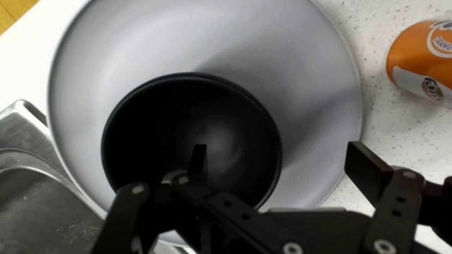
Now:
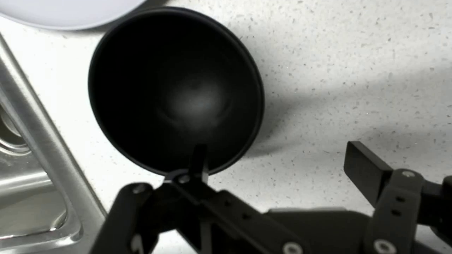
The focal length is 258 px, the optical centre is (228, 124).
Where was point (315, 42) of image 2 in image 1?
hidden
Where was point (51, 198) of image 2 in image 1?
out of view
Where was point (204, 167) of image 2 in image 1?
on the gripper
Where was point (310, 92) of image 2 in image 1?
hidden
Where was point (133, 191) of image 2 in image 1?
on the gripper
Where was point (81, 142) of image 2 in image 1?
out of view
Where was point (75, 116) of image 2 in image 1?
out of view
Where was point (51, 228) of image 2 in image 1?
out of view
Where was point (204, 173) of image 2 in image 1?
on the gripper
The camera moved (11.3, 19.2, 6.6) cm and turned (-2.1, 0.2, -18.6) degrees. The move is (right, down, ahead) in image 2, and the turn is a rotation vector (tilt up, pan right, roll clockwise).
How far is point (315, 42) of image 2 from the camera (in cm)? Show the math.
In image 1: hidden, so can't triangulate
Depth ~ 20.6 cm
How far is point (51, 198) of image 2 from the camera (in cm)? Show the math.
In image 1: out of view, so can't triangulate
Depth ~ 41.8 cm
